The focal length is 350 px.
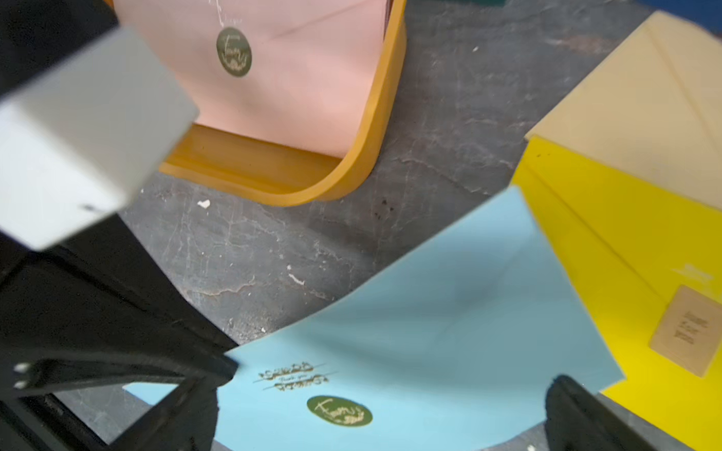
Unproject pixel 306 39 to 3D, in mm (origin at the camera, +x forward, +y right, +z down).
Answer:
(219, -35, -114)

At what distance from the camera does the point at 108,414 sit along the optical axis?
0.964 ft

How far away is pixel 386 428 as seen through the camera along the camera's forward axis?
179 mm

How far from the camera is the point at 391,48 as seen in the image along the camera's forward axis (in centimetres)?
17.3

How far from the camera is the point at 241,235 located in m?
0.27

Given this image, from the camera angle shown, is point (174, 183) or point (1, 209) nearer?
point (1, 209)

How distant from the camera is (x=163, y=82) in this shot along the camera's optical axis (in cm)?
7.3

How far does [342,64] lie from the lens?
21.8 centimetres

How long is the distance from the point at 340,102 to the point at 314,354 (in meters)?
0.15

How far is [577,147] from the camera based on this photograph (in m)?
0.20

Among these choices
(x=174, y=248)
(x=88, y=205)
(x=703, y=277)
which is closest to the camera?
(x=88, y=205)

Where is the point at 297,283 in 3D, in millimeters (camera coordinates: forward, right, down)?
(252, -44, 37)

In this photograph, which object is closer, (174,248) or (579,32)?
(579,32)

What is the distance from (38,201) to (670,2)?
0.30m

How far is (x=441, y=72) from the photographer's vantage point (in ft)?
0.75

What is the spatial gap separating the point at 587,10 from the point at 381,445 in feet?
0.89

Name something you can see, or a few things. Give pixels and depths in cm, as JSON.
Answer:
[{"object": "beige envelope", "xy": [696, 114], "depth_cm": 18.1}, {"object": "storage box", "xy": [383, 65], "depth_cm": 17.4}, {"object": "pink envelope", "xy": [269, 52], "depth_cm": 22.9}]
